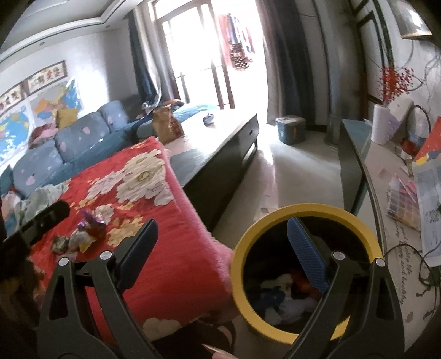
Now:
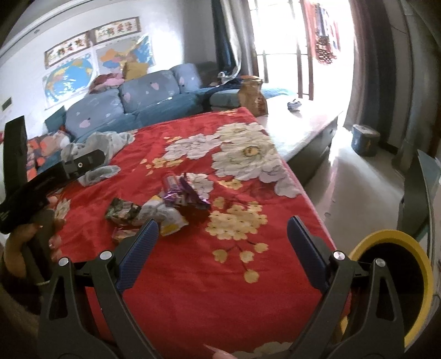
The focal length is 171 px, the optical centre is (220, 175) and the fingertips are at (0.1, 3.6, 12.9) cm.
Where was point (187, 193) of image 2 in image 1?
[89, 220]
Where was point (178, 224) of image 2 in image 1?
[88, 241]
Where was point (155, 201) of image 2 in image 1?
[75, 230]
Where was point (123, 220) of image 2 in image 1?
[61, 249]
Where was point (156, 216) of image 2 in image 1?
[76, 239]
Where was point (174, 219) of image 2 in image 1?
[85, 239]
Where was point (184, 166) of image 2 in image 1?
[98, 201]
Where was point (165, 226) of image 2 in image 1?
[81, 245]
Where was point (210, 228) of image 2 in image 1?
[110, 241]
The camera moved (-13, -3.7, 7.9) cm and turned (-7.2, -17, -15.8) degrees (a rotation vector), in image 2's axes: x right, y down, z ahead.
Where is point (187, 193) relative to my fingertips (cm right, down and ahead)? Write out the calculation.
Match in image 1: (89, 220)
Lens distortion: too large to triangulate
Estimated depth: about 24.4 cm
Right of the camera = (x - centre x) * depth / focal length = (187 - 220) * 24.4 / 171 = -4.7 cm
Down from the camera = (y - centre y) * depth / focal length = (193 - 175) * 24.4 / 171 = 2.6 cm
From the fingertips = (right, down, depth) - fingertips = (-4.7, 2.6, 24.4) - (0.1, 3.6, 12.9) = (-4.8, -1.0, 11.5) cm
Would closing now pinch that exact spot? no
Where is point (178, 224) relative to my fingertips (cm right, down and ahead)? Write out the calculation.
Match in image 1: (88, 241)
Lens distortion: too large to triangulate
Estimated depth: about 22.2 cm
Right of the camera: about -5.7 cm
Down from the camera: about 6.6 cm
From the fingertips = (right, down, depth) - fingertips = (-5.7, 6.6, 22.2) - (0.1, 3.6, 12.9) = (-5.8, 3.0, 9.3) cm
Would closing now pinch that exact spot? no
